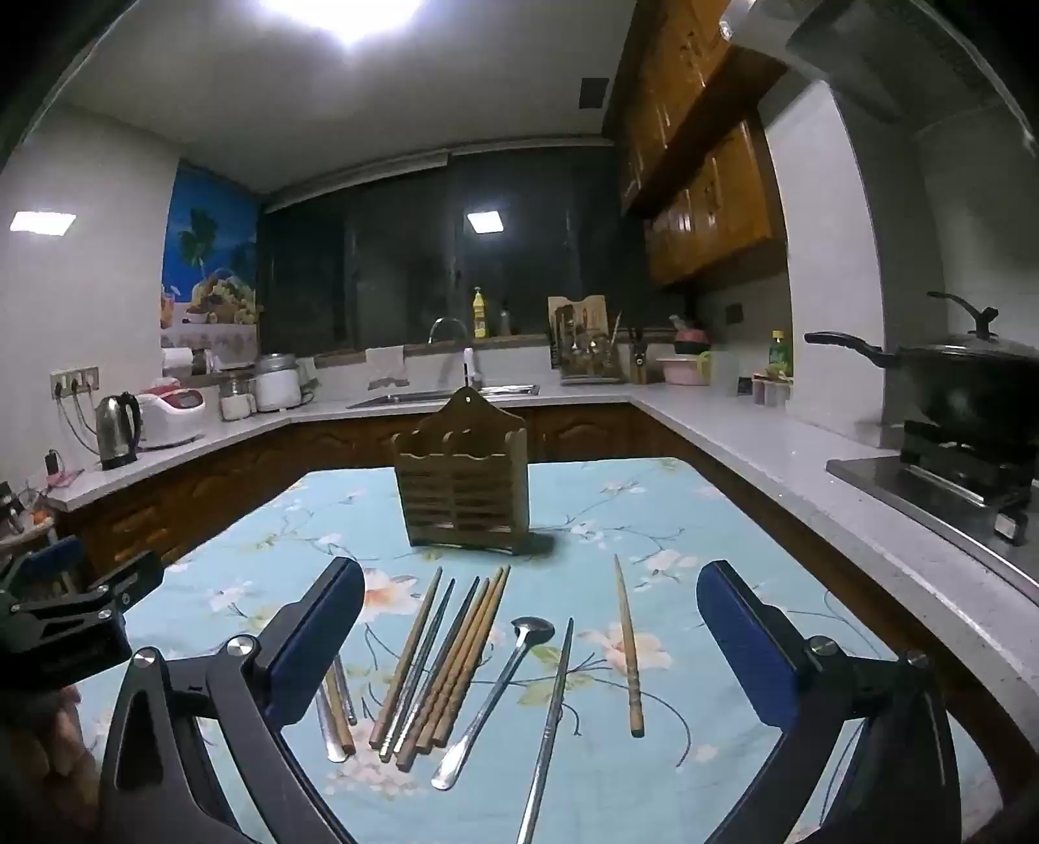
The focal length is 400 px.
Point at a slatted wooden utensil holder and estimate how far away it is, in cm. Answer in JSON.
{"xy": [460, 467], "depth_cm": 43.4}
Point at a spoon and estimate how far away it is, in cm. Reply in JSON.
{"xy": [532, 631], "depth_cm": 30.7}
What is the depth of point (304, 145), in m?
1.481
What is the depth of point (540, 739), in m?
0.196
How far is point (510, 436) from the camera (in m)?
0.419
